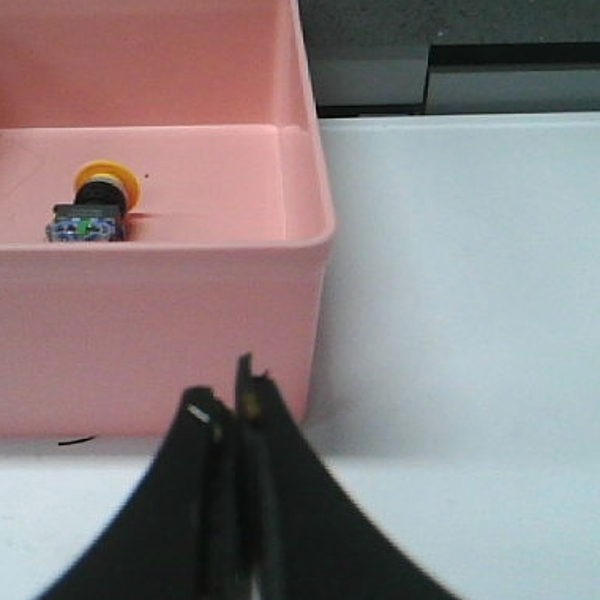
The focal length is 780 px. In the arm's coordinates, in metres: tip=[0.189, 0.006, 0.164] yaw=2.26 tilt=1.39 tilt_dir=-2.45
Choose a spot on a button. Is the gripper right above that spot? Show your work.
Button: pixel (93, 202)
Going straight down, the gripper lands: below the picture
Offset right in the picture ≈ -0.080 m
Offset up in the picture ≈ 0.295 m
Picture right, in the arm's axes = (cos(yaw), sin(yaw)) = (cos(2.26), sin(2.26)) = (-0.636, 0.772)
Picture up, in the arm's axes = (-sin(yaw), cos(yaw)) = (-0.772, -0.636)
Move = offset right × picture right + offset up × picture up = -0.080 × (-0.636, 0.772) + 0.295 × (-0.772, -0.636) = (-0.177, -0.249) m
New position = tip + move = (0.189, 0.006) + (-0.177, -0.249) = (0.012, -0.243) m
Distance to move = √((-0.177)² + (-0.249)²) = 0.305 m
Lined up (within 0.02 m)? 0.305 ≥ 0.02, so no
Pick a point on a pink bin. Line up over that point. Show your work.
Pink bin: pixel (35, 329)
Going straight down, the gripper lands: below the picture
Offset right in the picture ≈ -0.076 m
Offset up in the picture ≈ 0.144 m
Picture right, in the arm's axes = (cos(yaw), sin(yaw)) = (cos(2.26), sin(2.26)) = (-0.636, 0.772)
Picture up, in the arm's axes = (-sin(yaw), cos(yaw)) = (-0.772, -0.636)
Move = offset right × picture right + offset up × picture up = -0.076 × (-0.636, 0.772) + 0.144 × (-0.772, -0.636) = (-0.063, -0.150) m
New position = tip + move = (0.189, 0.006) + (-0.063, -0.150) = (0.126, -0.144) m
Distance to move = √((-0.063)² + (-0.150)²) = 0.163 m
Lined up before moving (within 0.02 m)? 0.163 ≥ 0.02, so no
